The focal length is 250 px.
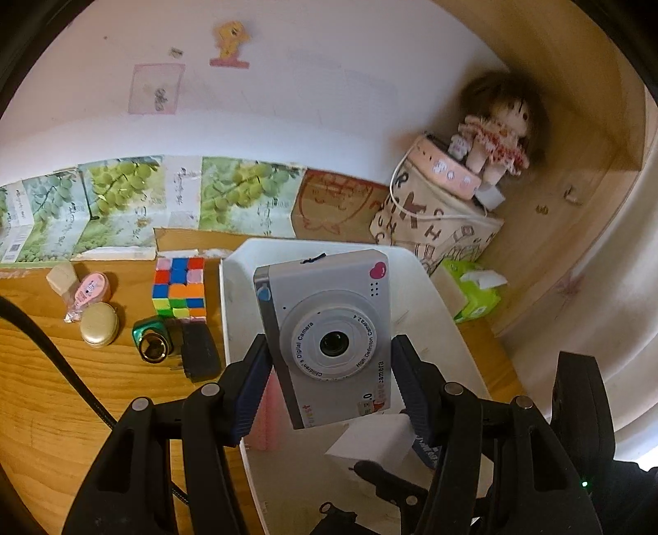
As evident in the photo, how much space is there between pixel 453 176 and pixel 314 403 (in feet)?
1.139

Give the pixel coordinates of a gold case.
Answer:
(100,323)

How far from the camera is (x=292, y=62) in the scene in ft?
0.764

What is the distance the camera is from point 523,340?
376 millimetres

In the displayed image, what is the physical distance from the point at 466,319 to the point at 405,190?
25.2 centimetres

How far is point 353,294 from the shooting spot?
0.102 m

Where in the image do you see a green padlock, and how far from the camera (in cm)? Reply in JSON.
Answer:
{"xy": [151, 340], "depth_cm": 18.0}

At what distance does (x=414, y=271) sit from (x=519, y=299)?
0.257 m

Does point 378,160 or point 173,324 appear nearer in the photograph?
point 173,324

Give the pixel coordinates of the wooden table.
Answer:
[49, 391]

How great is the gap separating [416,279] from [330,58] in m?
0.320

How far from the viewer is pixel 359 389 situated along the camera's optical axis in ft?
0.381

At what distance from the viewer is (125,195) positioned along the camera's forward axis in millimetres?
284

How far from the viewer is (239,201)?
14.81 inches

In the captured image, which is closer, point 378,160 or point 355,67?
point 355,67

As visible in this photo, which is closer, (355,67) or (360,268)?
(360,268)

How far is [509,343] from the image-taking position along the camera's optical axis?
40.2 cm

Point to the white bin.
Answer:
(230, 296)

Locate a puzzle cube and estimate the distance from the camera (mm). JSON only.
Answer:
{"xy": [180, 287], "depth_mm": 217}

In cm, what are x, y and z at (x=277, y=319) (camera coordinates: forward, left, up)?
(9.9, 2.1, -1.8)

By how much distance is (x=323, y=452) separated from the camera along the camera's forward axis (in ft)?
0.682

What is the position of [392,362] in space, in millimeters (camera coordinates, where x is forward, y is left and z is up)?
(112, -30, -41)
